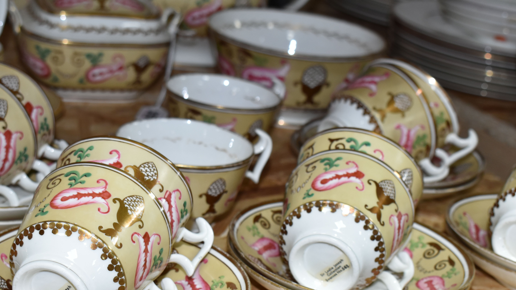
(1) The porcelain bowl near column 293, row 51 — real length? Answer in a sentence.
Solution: Judging from the image, the porcelain bowl near column 293, row 51 is about 5.3 inches long.
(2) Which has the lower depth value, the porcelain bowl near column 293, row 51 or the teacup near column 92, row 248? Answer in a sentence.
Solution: Looking at the porcelain bowl near column 293, row 51 and the teacup near column 92, row 248, the camera sits closer to the teacup.
